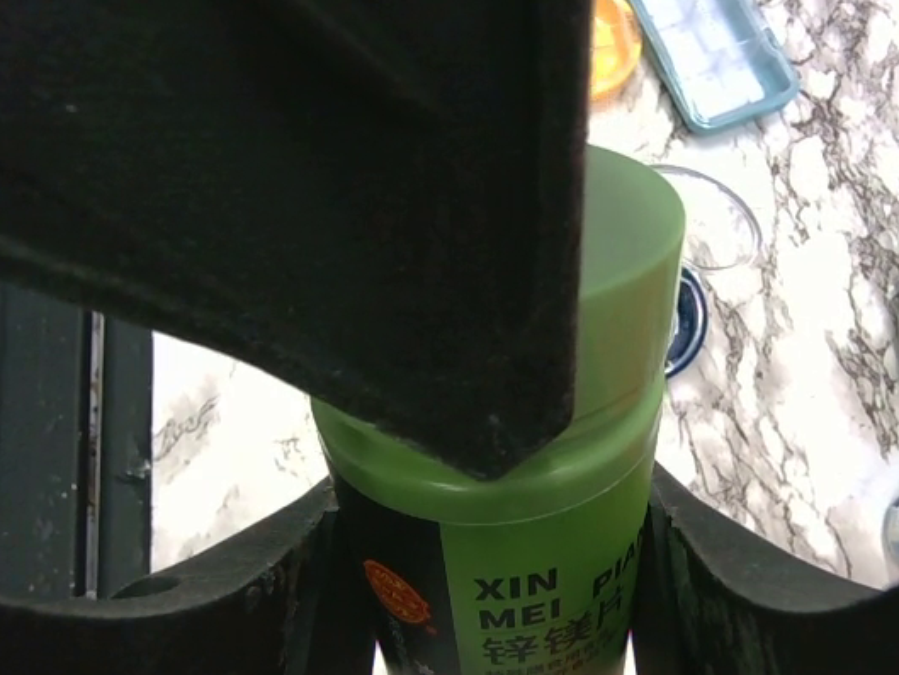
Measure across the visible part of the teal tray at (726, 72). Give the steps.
Physical size ≈ 6.7 cm
Edge pixels: (655, 60), (758, 8)
Apparent size = √((758 - 655)² + (60 - 8)²) = 115 px
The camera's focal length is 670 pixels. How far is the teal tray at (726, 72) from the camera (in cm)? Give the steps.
Depth = focal length × physical size / apparent size = 670 × 6.7 / 115 = 39.0 cm
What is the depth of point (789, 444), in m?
0.346
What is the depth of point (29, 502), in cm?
32.9
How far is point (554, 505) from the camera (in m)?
0.079
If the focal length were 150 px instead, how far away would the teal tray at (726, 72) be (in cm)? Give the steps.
Depth = focal length × physical size / apparent size = 150 × 6.7 / 115 = 8.7 cm
